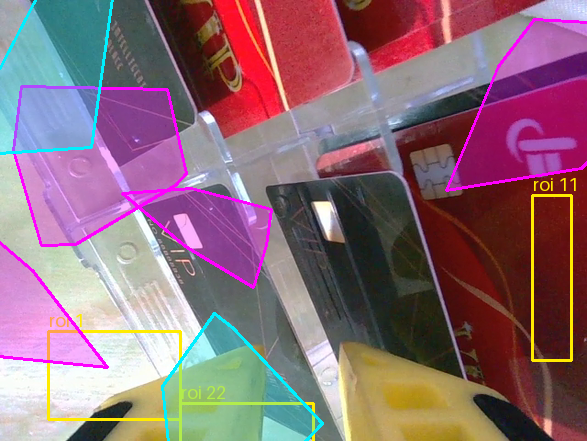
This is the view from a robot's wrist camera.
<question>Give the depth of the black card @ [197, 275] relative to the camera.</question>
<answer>Roughly 0.109 meters.</answer>
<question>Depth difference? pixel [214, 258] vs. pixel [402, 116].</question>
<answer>Around 0.028 meters deeper.</answer>
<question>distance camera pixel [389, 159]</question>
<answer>Roughly 0.074 meters from the viewpoint.</answer>
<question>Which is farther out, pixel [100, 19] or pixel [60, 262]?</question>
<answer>Pixel [60, 262].</answer>
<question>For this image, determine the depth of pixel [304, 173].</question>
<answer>Maybe 0.085 meters.</answer>
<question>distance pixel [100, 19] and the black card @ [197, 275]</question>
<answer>approx 0.071 meters</answer>
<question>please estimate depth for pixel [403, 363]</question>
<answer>The camera is 0.077 meters from pixel [403, 363].</answer>
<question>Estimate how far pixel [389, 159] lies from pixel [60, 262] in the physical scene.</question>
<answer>Around 0.130 meters, point to point.</answer>
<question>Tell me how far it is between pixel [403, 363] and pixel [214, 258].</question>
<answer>Roughly 0.055 meters in a straight line.</answer>
